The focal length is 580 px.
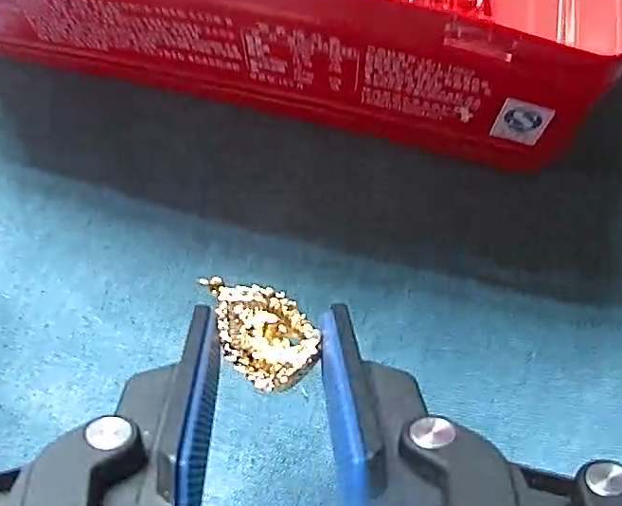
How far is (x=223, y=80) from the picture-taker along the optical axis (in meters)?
0.18

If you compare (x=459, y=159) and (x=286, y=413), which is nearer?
(x=286, y=413)

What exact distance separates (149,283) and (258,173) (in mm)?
50

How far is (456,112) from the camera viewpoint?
0.16m

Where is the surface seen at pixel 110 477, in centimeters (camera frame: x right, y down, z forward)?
(-2.7, 3.2, 7.3)

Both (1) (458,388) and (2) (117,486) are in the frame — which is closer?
(2) (117,486)

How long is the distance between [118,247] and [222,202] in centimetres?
3.7

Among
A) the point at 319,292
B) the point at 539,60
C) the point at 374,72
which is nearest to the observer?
the point at 539,60

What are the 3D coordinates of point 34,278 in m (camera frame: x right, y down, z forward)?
(-0.091, 0.010, 0.177)

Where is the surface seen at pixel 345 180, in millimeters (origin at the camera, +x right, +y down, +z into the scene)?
(11, -23, 184)

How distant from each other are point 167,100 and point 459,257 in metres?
0.11

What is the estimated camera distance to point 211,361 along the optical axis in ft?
0.34

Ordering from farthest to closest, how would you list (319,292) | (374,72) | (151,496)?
(319,292)
(374,72)
(151,496)

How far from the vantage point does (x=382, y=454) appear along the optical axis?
3.13 inches

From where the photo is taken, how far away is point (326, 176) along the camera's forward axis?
18.5cm

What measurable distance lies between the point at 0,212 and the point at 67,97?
0.164ft

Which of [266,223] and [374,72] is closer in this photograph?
[374,72]

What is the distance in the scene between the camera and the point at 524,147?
0.552ft

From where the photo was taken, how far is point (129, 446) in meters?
0.08

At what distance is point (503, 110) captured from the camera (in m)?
0.15

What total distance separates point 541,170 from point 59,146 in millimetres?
168

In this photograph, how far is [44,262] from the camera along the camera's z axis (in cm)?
17.9

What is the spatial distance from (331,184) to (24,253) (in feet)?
0.35
